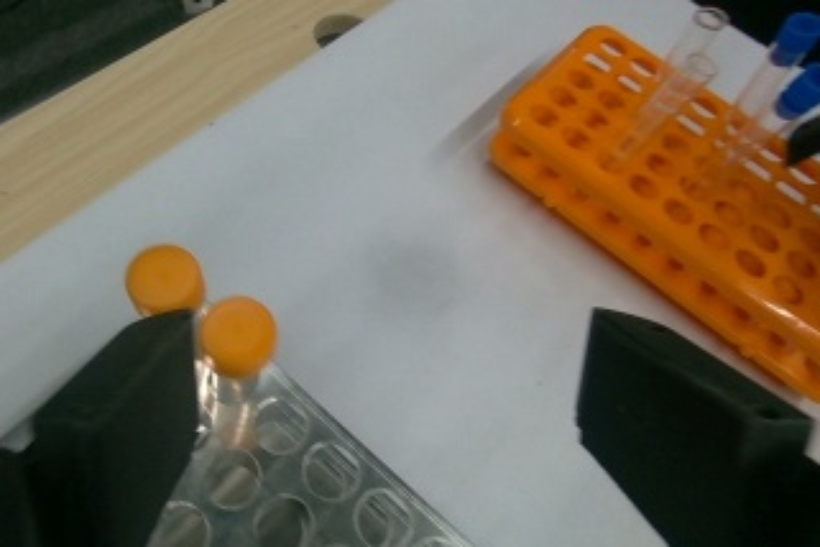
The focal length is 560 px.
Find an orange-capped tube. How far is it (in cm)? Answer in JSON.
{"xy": [164, 277], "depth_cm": 15.3}
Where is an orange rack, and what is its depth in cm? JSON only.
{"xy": [759, 254], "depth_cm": 29.2}
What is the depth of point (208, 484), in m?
0.18
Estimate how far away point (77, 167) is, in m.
0.34
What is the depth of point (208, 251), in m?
0.30
